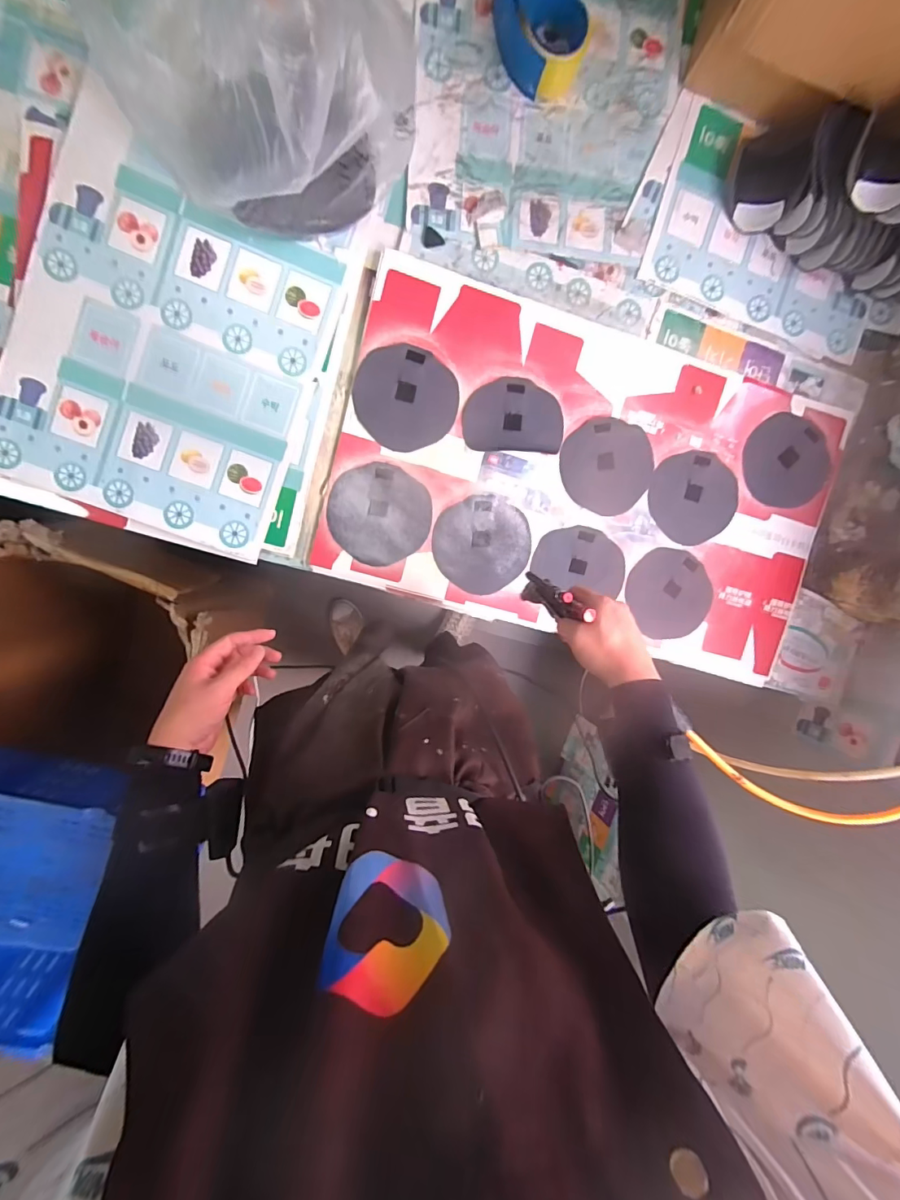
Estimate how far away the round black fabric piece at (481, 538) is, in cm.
69.7
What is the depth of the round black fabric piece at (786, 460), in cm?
74.3
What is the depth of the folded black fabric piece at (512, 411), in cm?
68.0
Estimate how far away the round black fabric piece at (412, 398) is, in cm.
66.1
